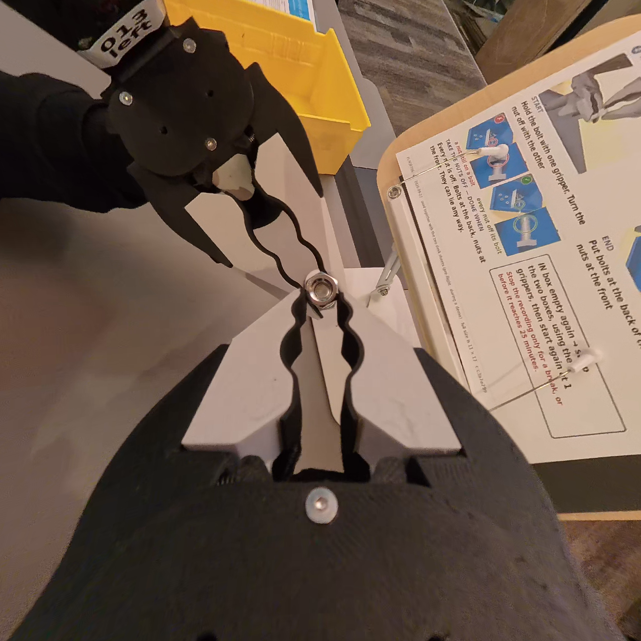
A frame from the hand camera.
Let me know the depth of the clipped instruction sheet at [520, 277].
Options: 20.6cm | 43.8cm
20.6cm
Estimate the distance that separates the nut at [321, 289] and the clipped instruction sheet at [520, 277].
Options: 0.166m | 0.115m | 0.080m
0.166m
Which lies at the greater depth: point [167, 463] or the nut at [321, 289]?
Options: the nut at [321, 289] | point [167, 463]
the nut at [321, 289]
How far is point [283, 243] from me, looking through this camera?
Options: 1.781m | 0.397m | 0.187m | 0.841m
0.397m
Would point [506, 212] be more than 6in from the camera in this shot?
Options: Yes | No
Yes
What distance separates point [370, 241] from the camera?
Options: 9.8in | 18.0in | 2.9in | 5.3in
18.0in
